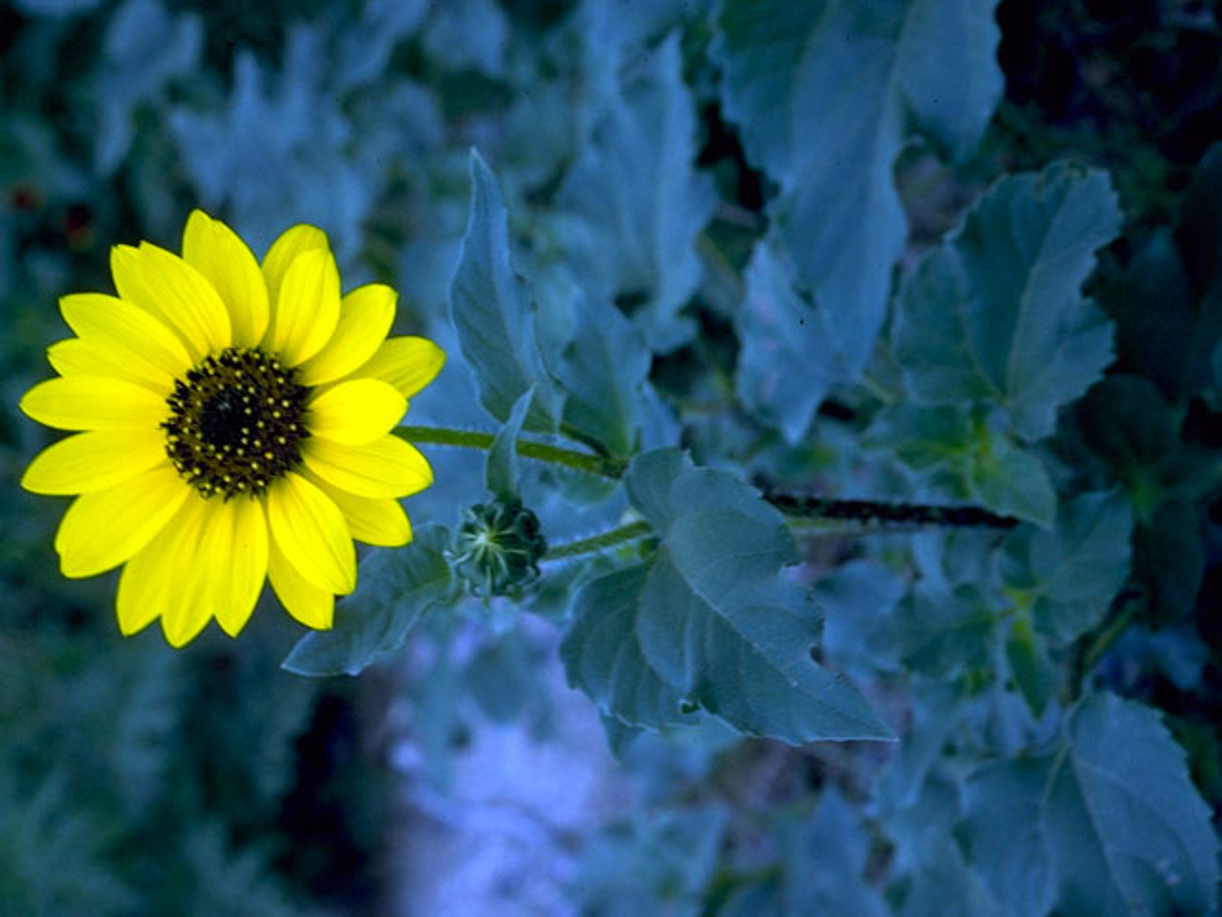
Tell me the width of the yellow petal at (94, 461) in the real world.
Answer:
10 mm
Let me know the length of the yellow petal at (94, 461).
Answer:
24 mm
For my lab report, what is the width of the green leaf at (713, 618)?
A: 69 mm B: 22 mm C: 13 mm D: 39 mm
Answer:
D
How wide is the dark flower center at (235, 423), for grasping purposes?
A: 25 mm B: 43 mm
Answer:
A
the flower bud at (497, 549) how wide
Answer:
16 mm
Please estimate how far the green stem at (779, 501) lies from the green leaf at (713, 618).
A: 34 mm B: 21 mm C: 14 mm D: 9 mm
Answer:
A
